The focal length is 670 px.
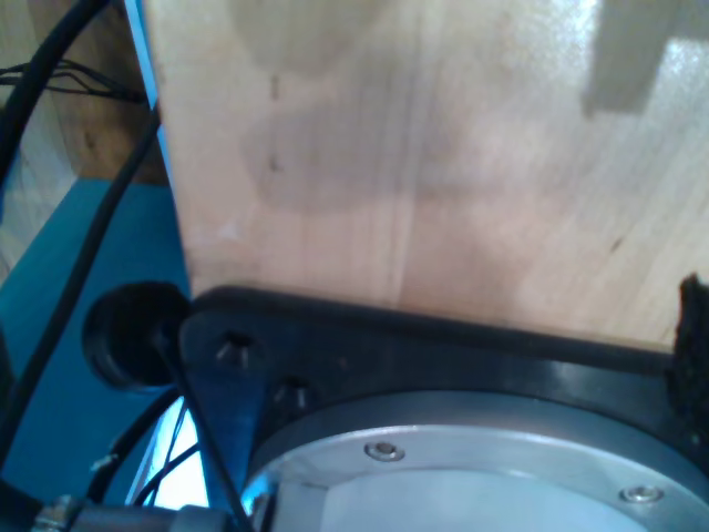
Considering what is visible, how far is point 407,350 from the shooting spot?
5.23 inches

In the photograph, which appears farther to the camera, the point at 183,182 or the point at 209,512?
the point at 209,512

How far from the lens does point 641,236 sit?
0.11 meters

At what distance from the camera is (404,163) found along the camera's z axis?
10.9 cm

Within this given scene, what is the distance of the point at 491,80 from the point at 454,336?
0.05 meters

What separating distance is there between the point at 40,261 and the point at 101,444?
362mm

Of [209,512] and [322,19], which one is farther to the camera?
[209,512]

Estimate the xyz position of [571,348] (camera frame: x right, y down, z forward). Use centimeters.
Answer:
(4.2, 1.5, 13.0)

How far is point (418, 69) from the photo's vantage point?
0.317 feet

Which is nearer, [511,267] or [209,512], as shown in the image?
[511,267]

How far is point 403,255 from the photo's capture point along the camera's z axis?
12.3 centimetres

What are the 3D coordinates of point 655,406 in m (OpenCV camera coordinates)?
(0.059, 0.026, 0.132)

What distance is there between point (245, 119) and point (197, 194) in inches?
0.77

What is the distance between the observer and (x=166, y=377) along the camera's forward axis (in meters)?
0.15

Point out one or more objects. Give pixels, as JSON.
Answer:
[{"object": "dull metal ring", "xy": [478, 448]}]

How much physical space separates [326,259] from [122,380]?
55 millimetres

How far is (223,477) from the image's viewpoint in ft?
0.49

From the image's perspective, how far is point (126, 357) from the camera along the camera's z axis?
0.14 meters
